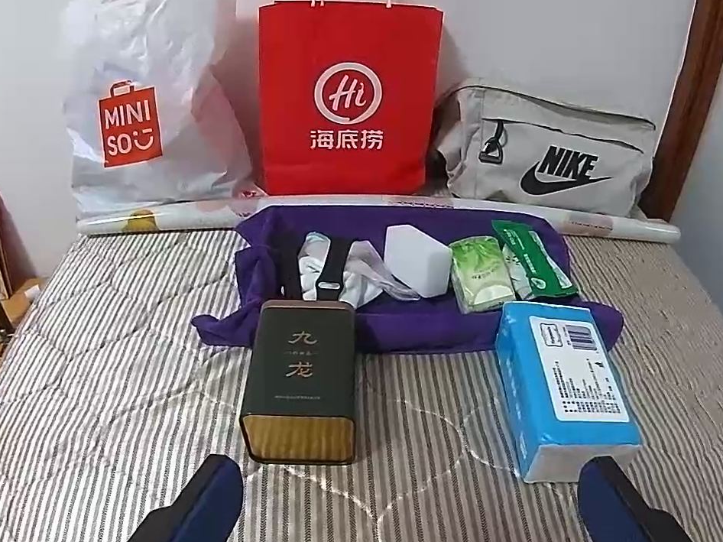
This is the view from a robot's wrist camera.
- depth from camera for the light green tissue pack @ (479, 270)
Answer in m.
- Roughly 0.459 m
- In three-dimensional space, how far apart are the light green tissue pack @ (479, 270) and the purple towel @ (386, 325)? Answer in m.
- Roughly 0.114 m
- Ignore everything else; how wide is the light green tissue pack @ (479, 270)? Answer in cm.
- Roughly 5.8 cm
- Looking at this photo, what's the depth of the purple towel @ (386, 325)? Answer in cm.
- Roughly 41.6 cm
